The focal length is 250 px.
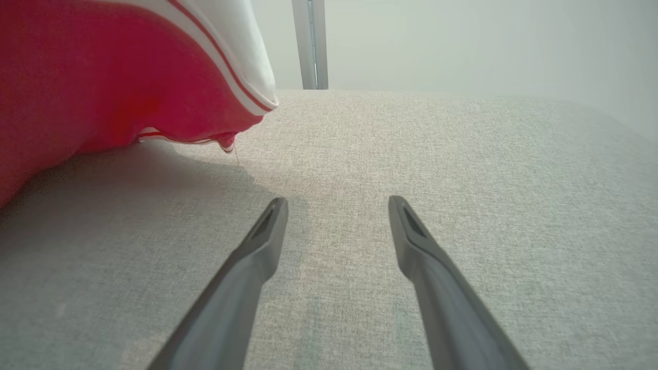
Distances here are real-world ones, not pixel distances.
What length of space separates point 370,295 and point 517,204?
14.0 centimetres

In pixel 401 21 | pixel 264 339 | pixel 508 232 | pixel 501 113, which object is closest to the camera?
pixel 264 339

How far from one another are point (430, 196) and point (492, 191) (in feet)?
0.17

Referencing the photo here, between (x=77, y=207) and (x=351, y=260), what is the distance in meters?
0.24

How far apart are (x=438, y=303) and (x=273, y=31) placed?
0.72 meters

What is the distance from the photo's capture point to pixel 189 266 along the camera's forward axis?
16.7 centimetres

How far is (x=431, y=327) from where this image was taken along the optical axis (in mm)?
67

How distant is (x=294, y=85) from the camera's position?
710 millimetres

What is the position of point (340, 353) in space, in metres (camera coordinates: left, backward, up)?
(-0.006, -0.131, -0.089)

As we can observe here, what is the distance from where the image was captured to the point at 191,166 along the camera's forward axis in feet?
0.79

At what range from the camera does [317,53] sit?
652 mm

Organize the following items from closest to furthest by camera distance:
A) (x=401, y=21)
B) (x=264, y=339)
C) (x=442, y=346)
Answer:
(x=442, y=346)
(x=264, y=339)
(x=401, y=21)

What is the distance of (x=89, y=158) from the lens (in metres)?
0.26

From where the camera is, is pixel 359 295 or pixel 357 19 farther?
pixel 357 19

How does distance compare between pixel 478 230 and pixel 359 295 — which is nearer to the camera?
pixel 359 295

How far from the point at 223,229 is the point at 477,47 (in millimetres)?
684

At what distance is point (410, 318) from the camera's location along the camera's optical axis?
0.14m

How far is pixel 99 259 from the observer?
0.17 meters

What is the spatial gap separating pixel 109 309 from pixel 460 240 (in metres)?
0.23

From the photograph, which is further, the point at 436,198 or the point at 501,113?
the point at 501,113

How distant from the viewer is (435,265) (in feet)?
0.24

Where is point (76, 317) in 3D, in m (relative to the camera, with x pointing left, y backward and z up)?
(0.156, -0.149, -0.083)

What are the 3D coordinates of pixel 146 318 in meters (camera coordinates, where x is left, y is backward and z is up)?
(0.108, -0.147, -0.080)
